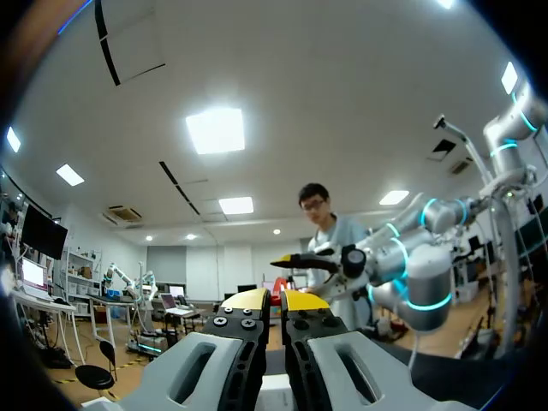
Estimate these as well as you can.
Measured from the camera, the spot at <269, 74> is 125 cm away.
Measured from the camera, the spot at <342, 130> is 196 cm away.
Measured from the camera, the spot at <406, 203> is 422 cm away.
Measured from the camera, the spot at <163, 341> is 158 cm away.
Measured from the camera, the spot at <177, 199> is 290 cm away.
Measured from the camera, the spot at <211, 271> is 473 cm away.
